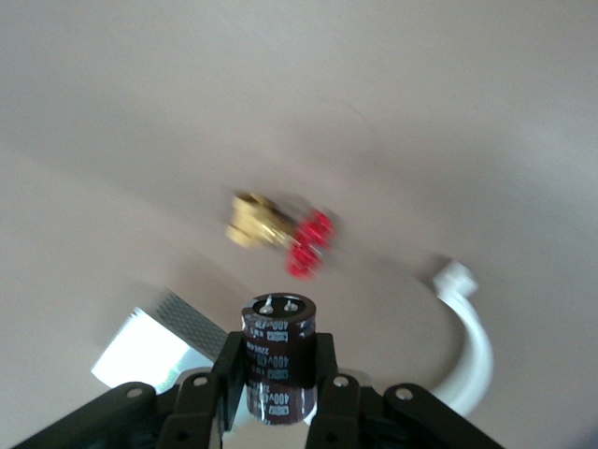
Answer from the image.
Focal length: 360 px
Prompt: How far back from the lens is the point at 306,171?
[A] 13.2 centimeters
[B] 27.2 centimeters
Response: [B]

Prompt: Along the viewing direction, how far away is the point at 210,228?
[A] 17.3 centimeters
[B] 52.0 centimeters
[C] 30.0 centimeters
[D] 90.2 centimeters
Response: [C]

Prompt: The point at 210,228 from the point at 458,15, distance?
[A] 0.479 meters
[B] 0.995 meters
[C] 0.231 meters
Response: [C]

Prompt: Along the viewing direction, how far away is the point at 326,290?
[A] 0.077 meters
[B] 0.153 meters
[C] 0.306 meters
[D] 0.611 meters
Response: [C]

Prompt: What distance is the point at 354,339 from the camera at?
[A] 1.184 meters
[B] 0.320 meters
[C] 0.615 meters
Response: [B]

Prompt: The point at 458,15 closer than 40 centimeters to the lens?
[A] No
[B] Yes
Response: [B]

